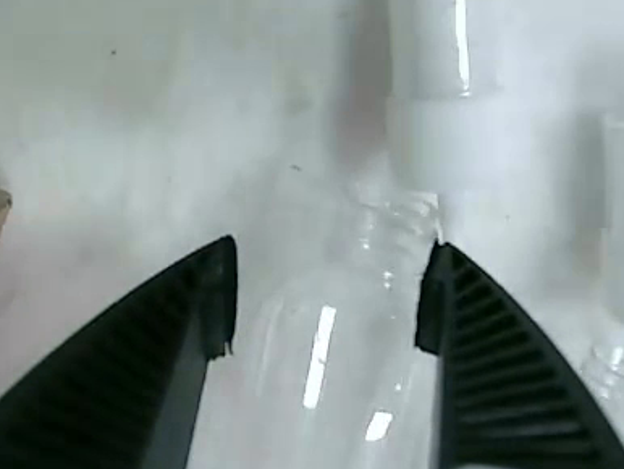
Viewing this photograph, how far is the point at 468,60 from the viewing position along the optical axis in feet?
0.488

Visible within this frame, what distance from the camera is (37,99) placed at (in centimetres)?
14.8

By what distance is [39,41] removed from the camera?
144 mm

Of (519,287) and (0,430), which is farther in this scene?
(519,287)

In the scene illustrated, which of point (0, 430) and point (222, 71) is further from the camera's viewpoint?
point (222, 71)

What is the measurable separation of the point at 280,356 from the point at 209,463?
32 mm

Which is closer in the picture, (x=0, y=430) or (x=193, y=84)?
(x=0, y=430)

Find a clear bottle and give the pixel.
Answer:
[320,369]

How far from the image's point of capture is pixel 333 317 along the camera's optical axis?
0.544 ft

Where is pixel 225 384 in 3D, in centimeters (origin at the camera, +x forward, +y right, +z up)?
(16.9, -2.0, -3.4)

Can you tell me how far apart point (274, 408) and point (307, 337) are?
0.019 meters

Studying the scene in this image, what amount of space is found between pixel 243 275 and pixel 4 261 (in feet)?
0.171

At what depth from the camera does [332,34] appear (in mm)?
146

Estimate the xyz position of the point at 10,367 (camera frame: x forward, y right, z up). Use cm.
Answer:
(16.6, -6.8, -3.0)

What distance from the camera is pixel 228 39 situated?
14.6 cm

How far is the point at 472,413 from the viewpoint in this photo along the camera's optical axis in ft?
0.312

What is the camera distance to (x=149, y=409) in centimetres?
9.6
